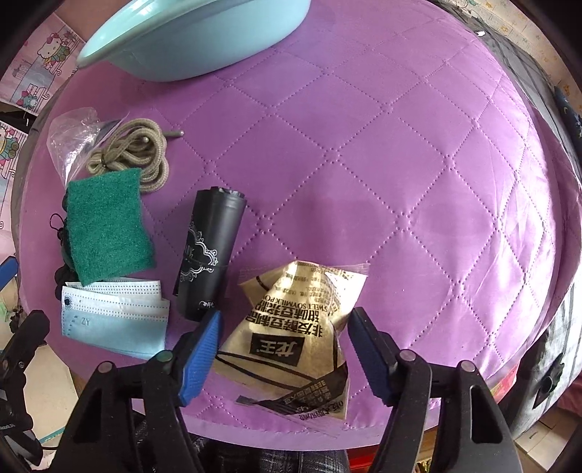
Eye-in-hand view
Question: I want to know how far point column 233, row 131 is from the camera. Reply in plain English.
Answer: Roughly 141 mm from the viewpoint.

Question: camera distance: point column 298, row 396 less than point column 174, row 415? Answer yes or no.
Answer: No

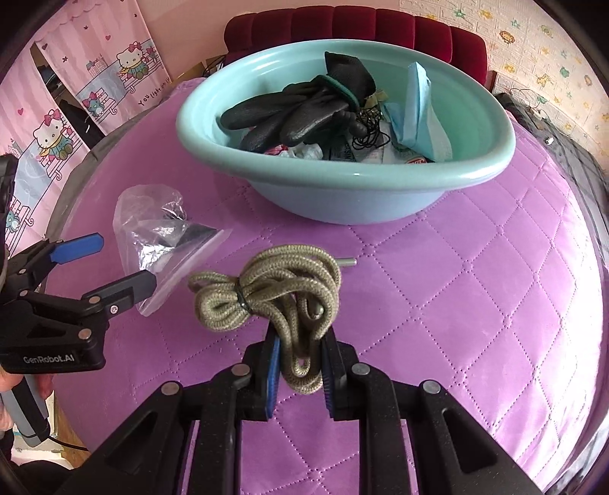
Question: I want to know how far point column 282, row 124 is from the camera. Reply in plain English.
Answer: Roughly 159 mm from the viewpoint.

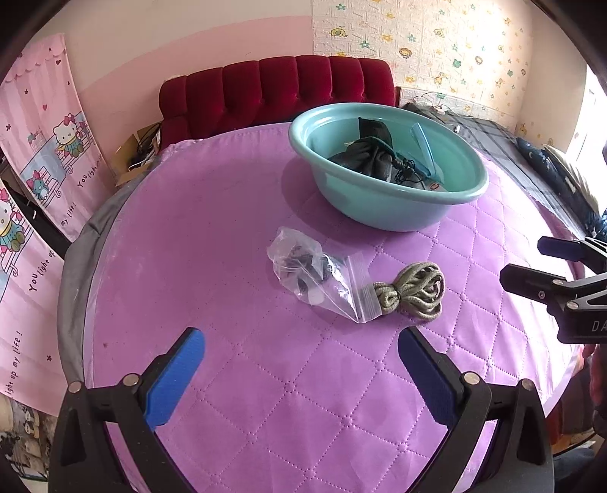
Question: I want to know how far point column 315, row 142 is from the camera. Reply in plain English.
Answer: Roughly 311 mm from the viewpoint.

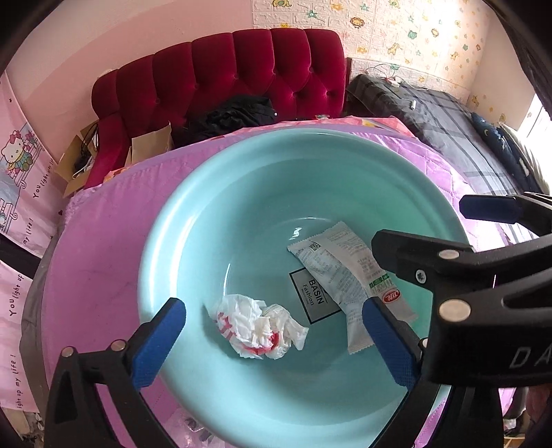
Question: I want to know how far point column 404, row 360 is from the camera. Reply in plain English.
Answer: Roughly 62 mm from the viewpoint.

